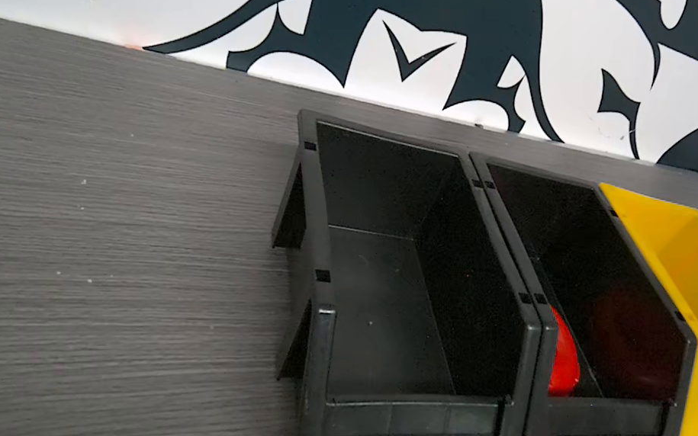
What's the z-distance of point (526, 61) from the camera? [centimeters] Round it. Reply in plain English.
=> The z-distance from the camera to point (526, 61) is 59 cm.
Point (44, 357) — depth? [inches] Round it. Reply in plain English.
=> The depth of point (44, 357) is 10 in.
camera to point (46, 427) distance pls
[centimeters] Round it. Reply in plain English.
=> Relative to the camera, point (46, 427) sits at a depth of 23 cm.
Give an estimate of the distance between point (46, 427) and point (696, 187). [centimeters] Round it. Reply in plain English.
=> The distance of point (46, 427) from point (696, 187) is about 81 cm.
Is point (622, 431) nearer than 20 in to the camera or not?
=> yes
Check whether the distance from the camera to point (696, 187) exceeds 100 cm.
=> no
